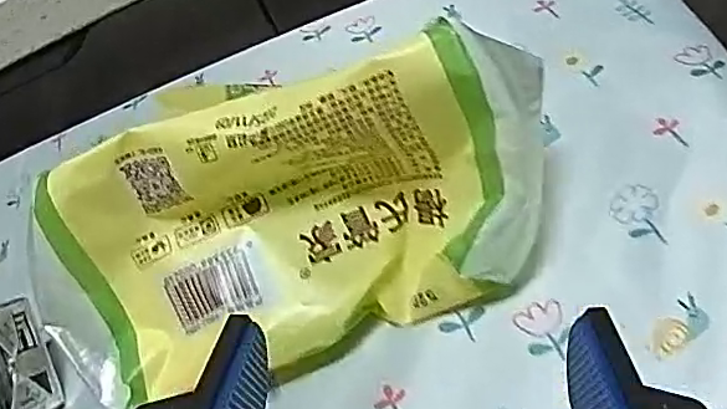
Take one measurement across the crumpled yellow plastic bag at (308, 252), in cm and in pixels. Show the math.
Actual span ~ 8.6 cm
Endpoints: (265, 84), (334, 354)
Apparent span = sqrt((334 - 265)**2 + (354 - 84)**2) = 279 px
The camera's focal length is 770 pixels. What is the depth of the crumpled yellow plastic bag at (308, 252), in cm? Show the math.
Distance = focal length * actual span / apparent span = 770 * 8.6 / 279 = 23.7 cm
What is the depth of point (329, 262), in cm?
23.6
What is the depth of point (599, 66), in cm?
30.2
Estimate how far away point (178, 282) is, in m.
0.238
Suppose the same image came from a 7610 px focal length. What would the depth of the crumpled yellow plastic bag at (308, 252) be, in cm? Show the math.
Distance = focal length * actual span / apparent span = 7610 * 8.6 / 279 = 234.6 cm
